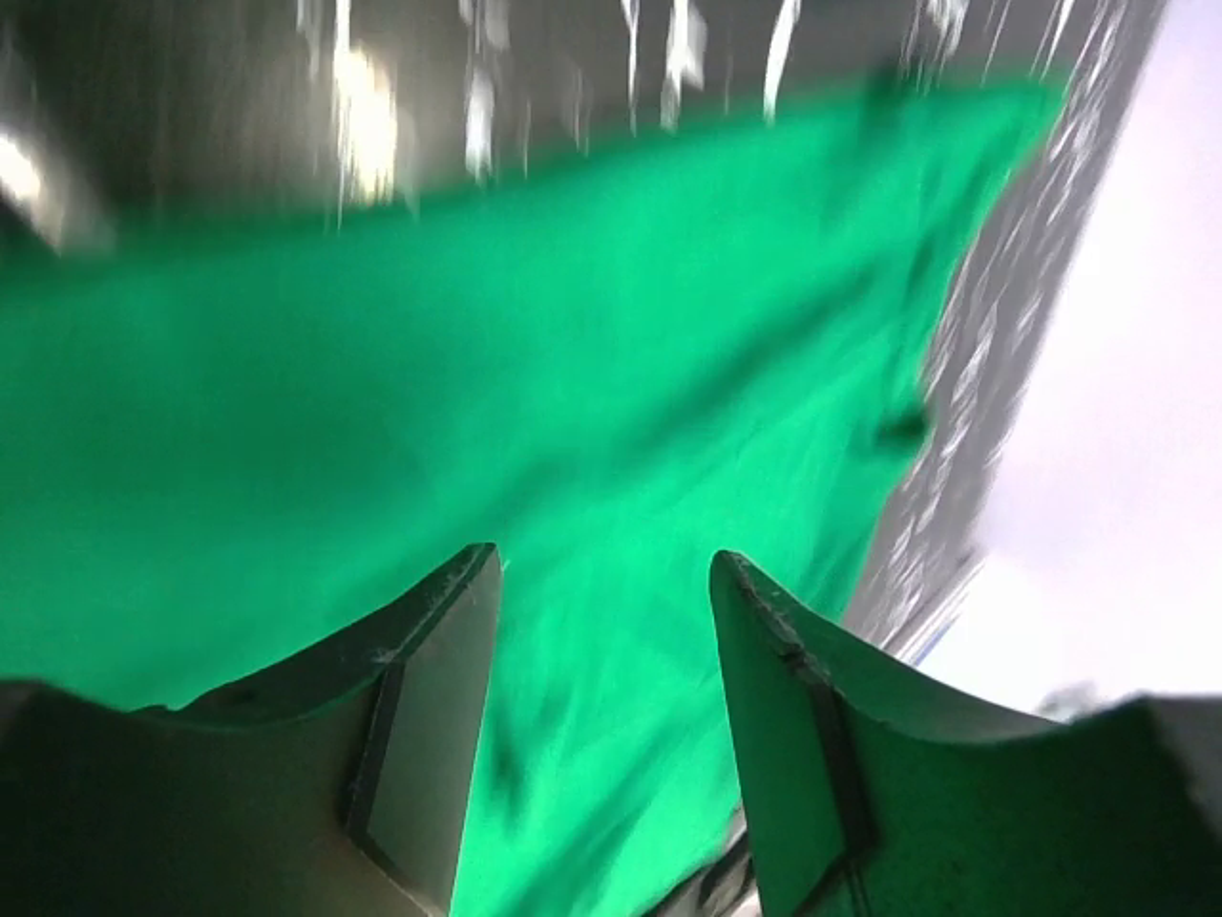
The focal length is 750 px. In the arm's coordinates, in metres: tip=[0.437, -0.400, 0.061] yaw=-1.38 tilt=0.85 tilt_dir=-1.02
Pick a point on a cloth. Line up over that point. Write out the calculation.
Cloth: pixel (634, 362)
Going straight down, the gripper lands at: (497, 492)
Gap right in the picture ≈ 0.043 m
Gap up in the picture ≈ 0.018 m
Picture right, in the arm's axes = (cos(yaw), sin(yaw)) = (cos(-1.38), sin(-1.38)) = (0.190, -0.982)
Picture up, in the arm's axes = (-sin(yaw), cos(yaw)) = (0.982, 0.190)
Move = gap right · picture right + gap up · picture up = 0.043 · (0.190, -0.982) + 0.018 · (0.982, 0.190) = (0.026, -0.039) m
Target = tip + move = (0.437, -0.400) + (0.026, -0.039) = (0.463, -0.439) m
Distance to move = √(0.026² + (-0.039)²) = 0.047 m
Lined up before moving (within 0.02 m)? 0.047 ≥ 0.02, so no
